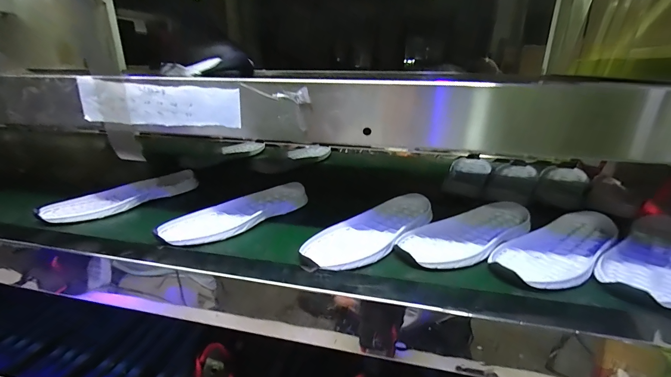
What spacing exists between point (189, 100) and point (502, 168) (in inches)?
29.71

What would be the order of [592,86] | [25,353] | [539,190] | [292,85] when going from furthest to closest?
[592,86]
[25,353]
[539,190]
[292,85]

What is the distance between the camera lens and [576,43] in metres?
0.878

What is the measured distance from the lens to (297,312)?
4.136ft

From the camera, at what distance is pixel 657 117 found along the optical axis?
48.9cm

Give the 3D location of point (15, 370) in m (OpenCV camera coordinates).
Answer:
(-0.719, 0.410, 0.730)

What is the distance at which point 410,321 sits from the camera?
0.726 m

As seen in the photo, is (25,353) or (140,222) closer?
(140,222)

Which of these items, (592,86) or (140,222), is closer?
(140,222)

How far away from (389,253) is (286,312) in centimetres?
89.8

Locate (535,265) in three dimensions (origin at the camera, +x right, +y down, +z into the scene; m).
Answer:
(0.277, 0.107, 0.451)

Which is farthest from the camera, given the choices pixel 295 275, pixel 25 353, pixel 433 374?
pixel 25 353

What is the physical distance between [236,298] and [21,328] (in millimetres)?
545

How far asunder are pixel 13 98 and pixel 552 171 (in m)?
1.140

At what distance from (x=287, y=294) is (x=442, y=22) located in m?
1.229

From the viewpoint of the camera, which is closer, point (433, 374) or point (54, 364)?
point (433, 374)

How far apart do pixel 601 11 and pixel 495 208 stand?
0.657 m

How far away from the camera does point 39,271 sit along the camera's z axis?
2.458ft

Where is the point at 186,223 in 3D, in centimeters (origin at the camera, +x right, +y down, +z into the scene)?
(-24.9, 5.9, 54.3)

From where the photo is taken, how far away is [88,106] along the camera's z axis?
51.2cm

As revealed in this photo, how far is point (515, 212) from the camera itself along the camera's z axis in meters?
0.584

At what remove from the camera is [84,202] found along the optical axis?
0.617 meters

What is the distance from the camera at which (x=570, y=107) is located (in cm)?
95.0
